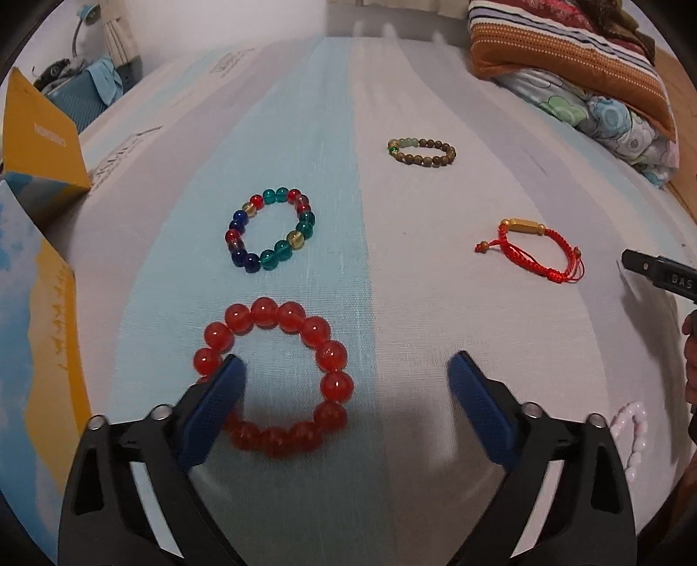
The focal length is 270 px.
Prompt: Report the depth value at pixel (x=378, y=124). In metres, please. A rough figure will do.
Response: Somewhere near 0.25 metres.

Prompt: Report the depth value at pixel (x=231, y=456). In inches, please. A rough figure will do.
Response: Looks like 4 inches.

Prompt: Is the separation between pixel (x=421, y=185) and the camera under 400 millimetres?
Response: Yes

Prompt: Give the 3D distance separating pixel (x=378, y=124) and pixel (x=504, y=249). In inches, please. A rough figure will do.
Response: 8 inches or so.

